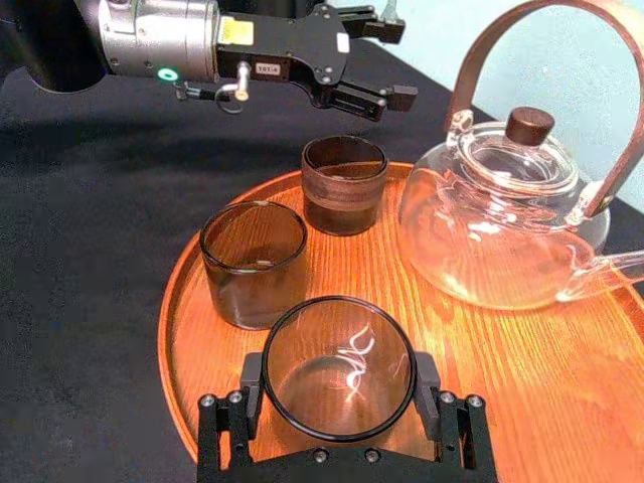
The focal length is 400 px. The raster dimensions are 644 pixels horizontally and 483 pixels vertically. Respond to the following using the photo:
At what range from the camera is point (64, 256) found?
0.310m

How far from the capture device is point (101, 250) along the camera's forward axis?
1.039 feet

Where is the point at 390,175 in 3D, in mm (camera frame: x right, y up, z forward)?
(67, 73, 401)

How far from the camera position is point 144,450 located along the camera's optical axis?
20.9cm

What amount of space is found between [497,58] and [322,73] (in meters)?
0.343

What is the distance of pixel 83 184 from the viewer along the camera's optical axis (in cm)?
38.1

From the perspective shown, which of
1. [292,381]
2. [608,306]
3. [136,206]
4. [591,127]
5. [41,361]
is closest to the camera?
[292,381]

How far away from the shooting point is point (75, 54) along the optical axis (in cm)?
27.6

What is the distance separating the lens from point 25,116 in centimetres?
47.9

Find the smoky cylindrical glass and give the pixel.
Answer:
(337,367)

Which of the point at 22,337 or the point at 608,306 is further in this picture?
the point at 608,306

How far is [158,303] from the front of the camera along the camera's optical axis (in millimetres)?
281

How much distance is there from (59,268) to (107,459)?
162 mm

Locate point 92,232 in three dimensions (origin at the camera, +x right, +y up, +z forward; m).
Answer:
(-0.196, 0.012, 0.331)

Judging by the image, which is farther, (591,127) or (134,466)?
(591,127)

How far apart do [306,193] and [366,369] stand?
0.168 metres

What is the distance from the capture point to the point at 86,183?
0.383m

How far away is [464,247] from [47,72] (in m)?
0.316
